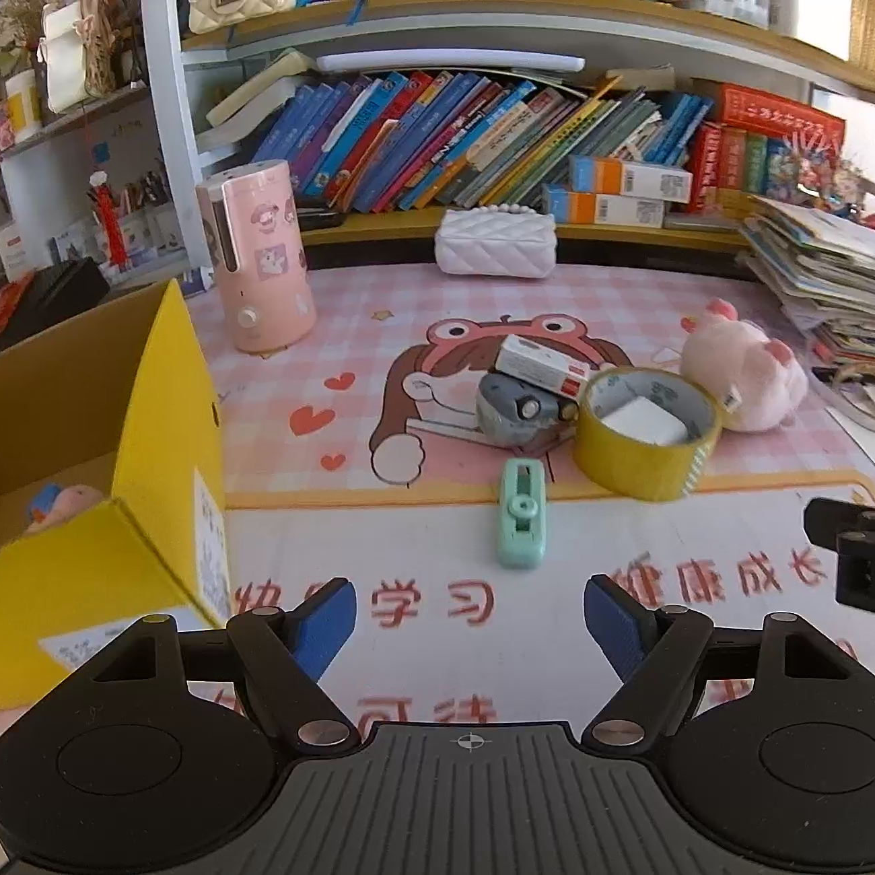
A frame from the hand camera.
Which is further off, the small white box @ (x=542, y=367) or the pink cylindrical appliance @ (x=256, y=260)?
The pink cylindrical appliance

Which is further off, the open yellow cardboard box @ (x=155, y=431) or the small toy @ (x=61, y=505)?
The small toy

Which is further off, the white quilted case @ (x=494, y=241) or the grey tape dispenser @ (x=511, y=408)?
The white quilted case

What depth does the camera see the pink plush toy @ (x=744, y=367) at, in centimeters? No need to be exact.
About 27 centimeters

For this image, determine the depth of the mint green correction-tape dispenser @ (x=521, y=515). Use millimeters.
About 255 millimeters

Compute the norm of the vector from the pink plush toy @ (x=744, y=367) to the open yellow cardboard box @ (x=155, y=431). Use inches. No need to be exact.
About 12 inches

